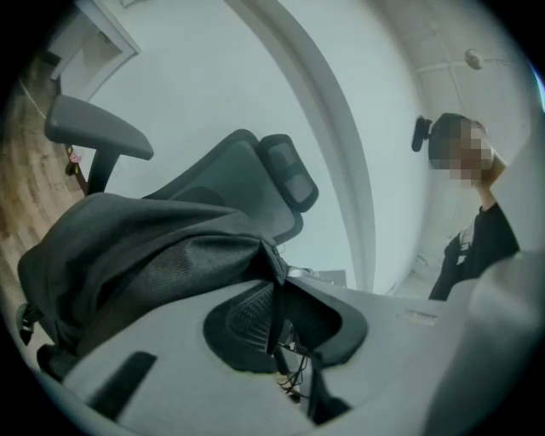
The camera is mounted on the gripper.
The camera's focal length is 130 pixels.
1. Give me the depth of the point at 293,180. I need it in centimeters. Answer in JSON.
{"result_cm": 57.1}
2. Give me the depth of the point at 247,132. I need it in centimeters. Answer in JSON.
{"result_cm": 46.7}
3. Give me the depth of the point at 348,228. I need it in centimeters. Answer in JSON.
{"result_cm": 91.1}
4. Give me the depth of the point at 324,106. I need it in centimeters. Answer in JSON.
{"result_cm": 55.6}
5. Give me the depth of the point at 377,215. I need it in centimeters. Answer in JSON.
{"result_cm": 72.7}
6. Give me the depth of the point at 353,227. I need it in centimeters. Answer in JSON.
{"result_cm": 93.0}
